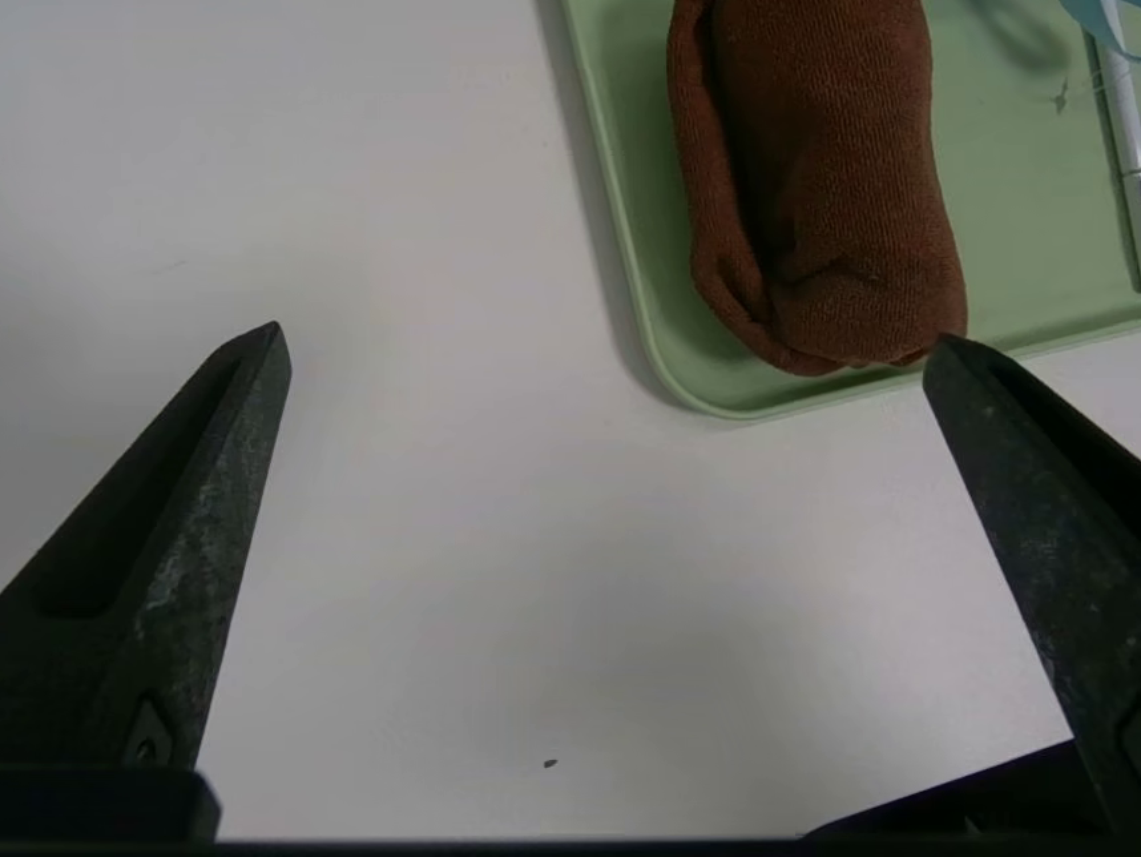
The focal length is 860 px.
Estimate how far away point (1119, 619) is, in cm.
8.0
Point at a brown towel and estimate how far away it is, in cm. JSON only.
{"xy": [826, 260], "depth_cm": 25.3}
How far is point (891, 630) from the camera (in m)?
0.30
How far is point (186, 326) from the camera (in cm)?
27.7
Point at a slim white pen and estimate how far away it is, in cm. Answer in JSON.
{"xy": [1116, 69], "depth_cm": 33.1}
